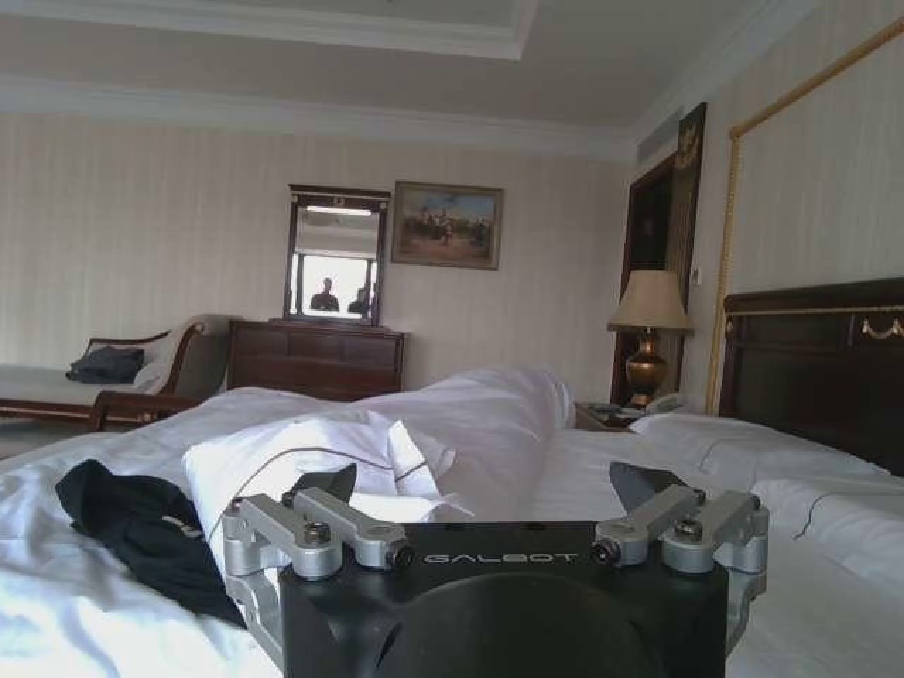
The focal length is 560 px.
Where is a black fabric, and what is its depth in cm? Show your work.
Position in the image: (105, 366)
Endpoints: (71, 365), (141, 365)
Size in pixels = 141 - 71 = 70 px
Physical size ~ 44.4 cm
Depth = focal length * physical size / size in pixels = 560 * 44.4 / 70 = 355.2 cm
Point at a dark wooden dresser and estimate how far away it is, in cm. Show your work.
Position in the image: (321, 360)
Endpoints: (230, 355), (401, 366)
Size in pixels = sqrt((401 - 230)**2 + (366 - 355)**2) = 171 px
Physical size ~ 113.3 cm
Depth = focal length * physical size / size in pixels = 560 * 113.3 / 171 = 371.0 cm
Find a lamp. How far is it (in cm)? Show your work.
Position in the image: (651, 307)
Endpoints: (635, 270), (663, 378)
Size in pixels = sqrt((663 - 635)**2 + (378 - 270)**2) = 112 px
Physical size ~ 57.7 cm
Depth = focal length * physical size / size in pixels = 560 * 57.7 / 112 = 288.5 cm
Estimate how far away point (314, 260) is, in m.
4.102
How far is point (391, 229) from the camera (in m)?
4.137
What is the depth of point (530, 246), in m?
4.173
